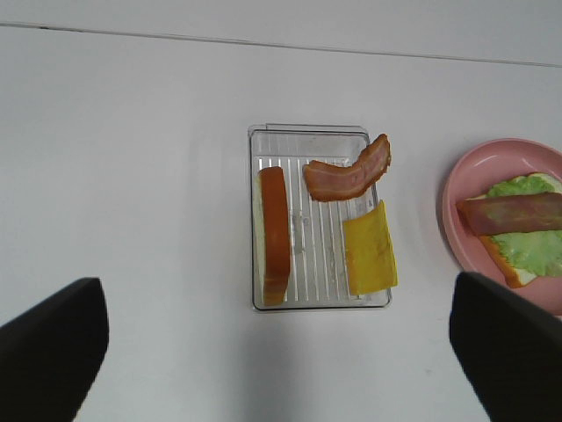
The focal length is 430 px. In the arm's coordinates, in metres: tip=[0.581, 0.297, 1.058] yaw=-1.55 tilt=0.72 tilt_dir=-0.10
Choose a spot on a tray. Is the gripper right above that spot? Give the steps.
Tray: at (319, 285)
Spot straight below the gripper: (234, 339)
Gap right in the picture ≈ 0.086 m
Gap up in the picture ≈ 0.055 m
Picture right, in the arm's axes = (cos(yaw), sin(yaw)) = (cos(-1.55), sin(-1.55)) = (0.021, -1.000)
Picture up, in the arm's axes = (-sin(yaw), cos(yaw)) = (1.000, 0.021)
Move = gap right × picture right + gap up × picture up = 0.086 × (0.021, -1.000) + 0.055 × (1.000, 0.021) = (0.057, -0.085) m
New position = tip + move = (0.581, 0.297) + (0.057, -0.085) = (0.638, 0.212) m
Distance to move = √(0.057² + (-0.085)²) = 0.102 m
Lined up (within 0.02 m)? 0.102 ≥ 0.02, so no
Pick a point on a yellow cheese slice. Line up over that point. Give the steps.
Yellow cheese slice: at (370, 255)
Spot straight below the gripper: (234, 339)
Gap right in the picture ≈ 0.133 m
Gap up in the picture ≈ 0.082 m
Picture right, in the arm's axes = (cos(yaw), sin(yaw)) = (cos(-1.55), sin(-1.55)) = (0.021, -1.000)
Picture up, in the arm's axes = (-sin(yaw), cos(yaw)) = (1.000, 0.021)
Move = gap right × picture right + gap up × picture up = 0.133 × (0.021, -1.000) + 0.082 × (1.000, 0.021) = (0.085, -0.131) m
New position = tip + move = (0.581, 0.297) + (0.085, -0.131) = (0.666, 0.166) m
Distance to move = √(0.085² + (-0.131)²) = 0.156 m
Lined up to begin with (within 0.02 m)? 0.156 ≥ 0.02, so no
